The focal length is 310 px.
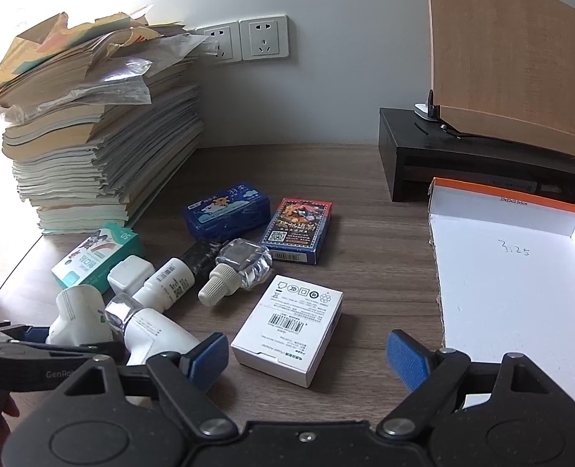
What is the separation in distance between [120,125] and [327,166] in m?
0.31

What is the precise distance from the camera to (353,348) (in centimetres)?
22.5

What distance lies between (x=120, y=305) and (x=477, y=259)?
1.118ft

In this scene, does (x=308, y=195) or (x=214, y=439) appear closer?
(x=214, y=439)

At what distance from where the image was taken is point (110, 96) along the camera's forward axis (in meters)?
0.28

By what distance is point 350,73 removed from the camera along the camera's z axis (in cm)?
49.4

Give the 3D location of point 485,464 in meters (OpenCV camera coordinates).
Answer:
(0.034, 0.040, 0.035)

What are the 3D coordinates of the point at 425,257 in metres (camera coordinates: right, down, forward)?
(0.141, 0.023, 0.299)

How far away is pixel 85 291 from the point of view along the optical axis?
0.22 m

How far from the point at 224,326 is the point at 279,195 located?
213 mm

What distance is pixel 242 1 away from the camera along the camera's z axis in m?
0.44

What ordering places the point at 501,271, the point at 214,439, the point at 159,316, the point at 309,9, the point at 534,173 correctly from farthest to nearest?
the point at 309,9
the point at 534,173
the point at 501,271
the point at 159,316
the point at 214,439

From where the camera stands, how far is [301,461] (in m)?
0.04

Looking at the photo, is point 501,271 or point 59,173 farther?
point 59,173

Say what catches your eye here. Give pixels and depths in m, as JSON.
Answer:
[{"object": "table", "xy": [347, 176], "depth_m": 0.453}]

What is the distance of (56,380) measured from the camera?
12.9 centimetres

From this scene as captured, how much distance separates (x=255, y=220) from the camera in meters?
0.36

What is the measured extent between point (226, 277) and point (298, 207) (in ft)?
0.43
